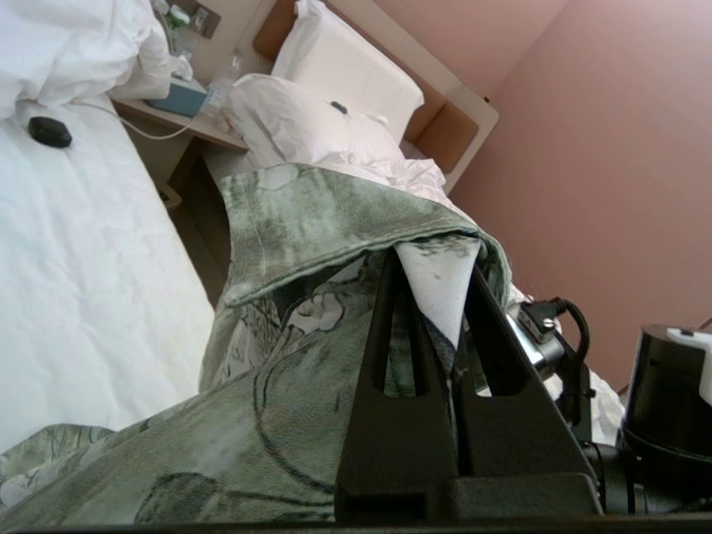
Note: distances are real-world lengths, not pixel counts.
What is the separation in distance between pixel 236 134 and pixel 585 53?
188.8 cm

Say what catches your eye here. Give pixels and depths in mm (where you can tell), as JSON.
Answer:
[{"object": "shirt", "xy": [322, 223]}, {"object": "bed", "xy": [41, 282], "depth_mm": 564}]

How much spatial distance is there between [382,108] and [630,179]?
1.27 m

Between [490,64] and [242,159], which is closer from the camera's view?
[242,159]

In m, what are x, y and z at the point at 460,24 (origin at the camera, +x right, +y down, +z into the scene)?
(0.500, -1.157, 2.280)

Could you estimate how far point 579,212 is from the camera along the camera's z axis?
2.41 metres

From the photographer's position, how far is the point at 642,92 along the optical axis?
2.24 m

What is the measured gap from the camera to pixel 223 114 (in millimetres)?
1586

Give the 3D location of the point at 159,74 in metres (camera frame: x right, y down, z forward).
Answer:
(-0.419, -0.413, 1.059)

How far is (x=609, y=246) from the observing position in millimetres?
2336

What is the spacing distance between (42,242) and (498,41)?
8.021 ft

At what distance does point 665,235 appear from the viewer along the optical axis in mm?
2198

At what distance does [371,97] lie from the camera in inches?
79.45

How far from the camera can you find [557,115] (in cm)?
247.9

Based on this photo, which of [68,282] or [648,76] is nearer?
[68,282]

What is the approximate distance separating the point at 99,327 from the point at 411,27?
2.04 m

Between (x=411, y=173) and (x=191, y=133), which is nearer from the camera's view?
(x=191, y=133)

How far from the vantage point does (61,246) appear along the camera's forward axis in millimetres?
617
